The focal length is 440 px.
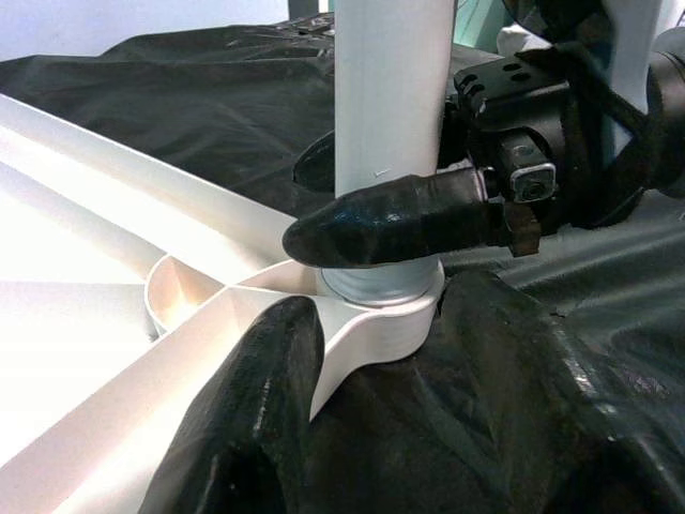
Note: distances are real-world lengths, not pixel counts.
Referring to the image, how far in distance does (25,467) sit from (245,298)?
6.8cm

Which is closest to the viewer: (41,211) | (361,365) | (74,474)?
(74,474)

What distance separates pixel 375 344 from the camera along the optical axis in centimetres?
14.9

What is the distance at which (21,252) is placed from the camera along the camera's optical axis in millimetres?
197

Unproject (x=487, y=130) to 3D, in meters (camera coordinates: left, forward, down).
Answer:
(-0.042, 0.127, -0.037)

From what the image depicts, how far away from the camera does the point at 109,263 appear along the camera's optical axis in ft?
0.63

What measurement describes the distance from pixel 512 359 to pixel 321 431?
91 mm

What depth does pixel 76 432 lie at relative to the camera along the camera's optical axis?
0.09m

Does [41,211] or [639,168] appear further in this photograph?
[41,211]

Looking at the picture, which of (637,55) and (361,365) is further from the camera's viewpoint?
(361,365)

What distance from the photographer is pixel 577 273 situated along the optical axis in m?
0.20

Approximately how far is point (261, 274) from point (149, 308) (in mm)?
39

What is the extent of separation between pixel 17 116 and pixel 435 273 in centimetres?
26.1

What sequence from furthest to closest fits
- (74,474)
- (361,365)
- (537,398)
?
1. (361,365)
2. (74,474)
3. (537,398)

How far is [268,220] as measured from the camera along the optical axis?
18.4 centimetres

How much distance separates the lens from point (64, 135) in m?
0.24

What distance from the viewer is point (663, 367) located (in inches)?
6.47

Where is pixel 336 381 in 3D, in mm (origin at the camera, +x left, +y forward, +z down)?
(3, 145, 42)

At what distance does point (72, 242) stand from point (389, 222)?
0.16 meters

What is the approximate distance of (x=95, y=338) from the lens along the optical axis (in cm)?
16.2

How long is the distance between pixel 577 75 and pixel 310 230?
8.5 cm

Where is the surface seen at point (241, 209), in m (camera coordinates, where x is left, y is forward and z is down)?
(0.045, 0.190, -0.020)
